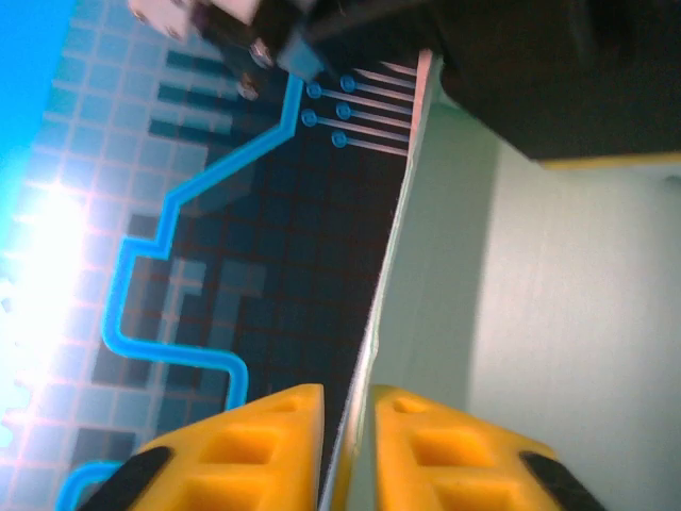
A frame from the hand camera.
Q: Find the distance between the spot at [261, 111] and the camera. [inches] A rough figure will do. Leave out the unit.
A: 19
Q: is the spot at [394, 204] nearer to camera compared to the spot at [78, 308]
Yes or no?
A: no
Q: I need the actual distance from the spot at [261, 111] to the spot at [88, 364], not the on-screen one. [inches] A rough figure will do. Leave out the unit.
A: 13
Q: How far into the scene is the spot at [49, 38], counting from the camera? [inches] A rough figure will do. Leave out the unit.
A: 18
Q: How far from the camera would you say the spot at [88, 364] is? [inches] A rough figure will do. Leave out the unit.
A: 16
